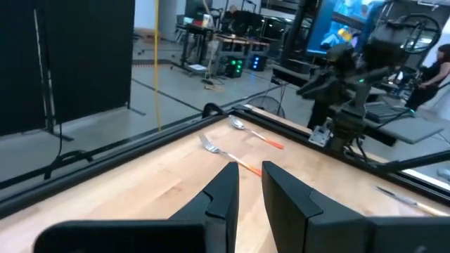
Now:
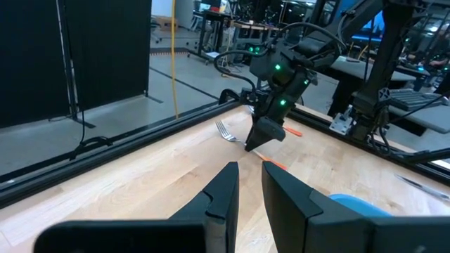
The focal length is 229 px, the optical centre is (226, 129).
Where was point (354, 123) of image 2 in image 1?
[331, 135]
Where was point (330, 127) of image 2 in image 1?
[310, 139]
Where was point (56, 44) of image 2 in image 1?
[33, 55]
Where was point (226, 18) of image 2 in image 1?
[208, 32]
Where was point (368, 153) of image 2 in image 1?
[344, 164]
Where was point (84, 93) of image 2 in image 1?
[61, 104]
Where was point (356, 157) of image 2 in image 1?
[334, 168]
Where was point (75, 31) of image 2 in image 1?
[54, 42]
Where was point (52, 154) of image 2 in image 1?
[24, 169]
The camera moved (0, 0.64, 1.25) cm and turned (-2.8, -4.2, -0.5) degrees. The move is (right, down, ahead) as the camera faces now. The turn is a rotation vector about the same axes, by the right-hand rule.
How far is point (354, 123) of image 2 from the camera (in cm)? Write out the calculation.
Same point in image 1: (331, 135)
Lens distortion: small
With the camera's turn undone = (331, 135) rotated by (2.8, 4.2, 0.5) degrees = (352, 125)
Parallax in x = 352 − 354 = -2 px, too small to triangulate
Depth ≈ 70.9 cm
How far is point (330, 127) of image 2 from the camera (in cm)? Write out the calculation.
Same point in image 1: (310, 139)
Lens distortion: small
With the camera's turn undone = (310, 139) rotated by (2.8, 4.2, 0.5) degrees = (329, 129)
Parallax in y = 129 − 127 = 2 px, too small to triangulate
Depth ≈ 74.3 cm
